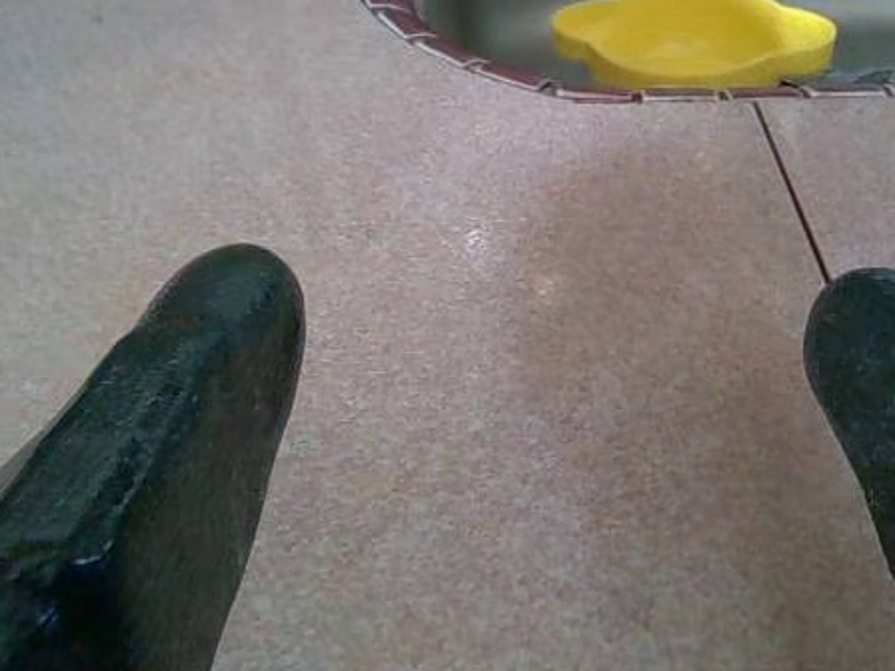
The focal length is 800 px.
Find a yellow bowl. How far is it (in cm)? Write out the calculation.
Location: (706, 34)
Endpoints: (554, 35), (836, 35)
Size in the image = 836 − 554 = 282 px
Real size ≈ 14.0 cm
Depth = focal length × real size ÷ size in the image = 800 × 14.0 ÷ 282 = 39.7 cm
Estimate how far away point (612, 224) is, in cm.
16.0
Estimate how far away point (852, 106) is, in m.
0.19
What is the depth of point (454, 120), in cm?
18.7
